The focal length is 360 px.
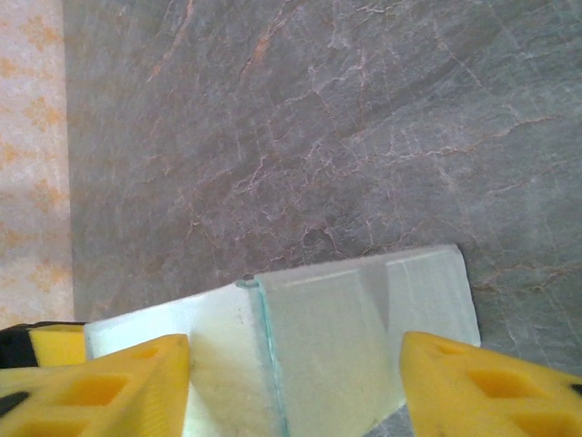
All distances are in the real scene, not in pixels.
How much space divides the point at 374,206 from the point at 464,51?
74 millimetres

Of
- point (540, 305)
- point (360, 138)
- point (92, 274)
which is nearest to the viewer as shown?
point (540, 305)

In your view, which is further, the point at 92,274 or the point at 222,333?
the point at 92,274

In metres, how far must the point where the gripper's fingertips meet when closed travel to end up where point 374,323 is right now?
0.022

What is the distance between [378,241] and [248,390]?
0.364 feet

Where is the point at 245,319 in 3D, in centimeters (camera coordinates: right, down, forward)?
(-1.0, 2.2, 7.5)

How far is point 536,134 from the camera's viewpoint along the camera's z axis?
0.405ft

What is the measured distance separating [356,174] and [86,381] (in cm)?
14.2

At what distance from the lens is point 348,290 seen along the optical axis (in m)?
0.091

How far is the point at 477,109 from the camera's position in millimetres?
137

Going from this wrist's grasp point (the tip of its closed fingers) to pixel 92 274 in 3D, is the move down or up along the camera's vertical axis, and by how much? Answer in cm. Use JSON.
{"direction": "down", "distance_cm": 5.5}

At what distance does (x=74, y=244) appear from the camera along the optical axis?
2.008 feet

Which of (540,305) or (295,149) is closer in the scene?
(540,305)

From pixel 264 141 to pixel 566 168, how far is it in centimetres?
16.1

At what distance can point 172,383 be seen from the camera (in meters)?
0.079

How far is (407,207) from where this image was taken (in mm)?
159

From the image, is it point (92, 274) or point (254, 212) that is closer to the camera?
point (254, 212)

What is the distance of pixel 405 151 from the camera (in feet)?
0.523

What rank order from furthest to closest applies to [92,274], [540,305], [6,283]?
[6,283]
[92,274]
[540,305]

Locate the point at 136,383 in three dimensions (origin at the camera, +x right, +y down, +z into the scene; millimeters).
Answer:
(-30, 32, 66)

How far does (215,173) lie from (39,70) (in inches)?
22.21

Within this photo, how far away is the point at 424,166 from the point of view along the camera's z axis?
0.502 ft

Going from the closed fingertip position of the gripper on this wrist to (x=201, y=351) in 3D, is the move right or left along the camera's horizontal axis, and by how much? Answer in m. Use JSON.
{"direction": "left", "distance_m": 0.023}

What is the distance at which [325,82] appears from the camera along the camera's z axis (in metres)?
0.192

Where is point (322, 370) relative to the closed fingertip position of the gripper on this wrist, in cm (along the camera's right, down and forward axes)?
(0.6, 0.0, -1.4)

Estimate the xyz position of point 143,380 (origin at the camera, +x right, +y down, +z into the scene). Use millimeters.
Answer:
(-29, 31, 67)

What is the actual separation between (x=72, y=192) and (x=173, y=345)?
0.642m
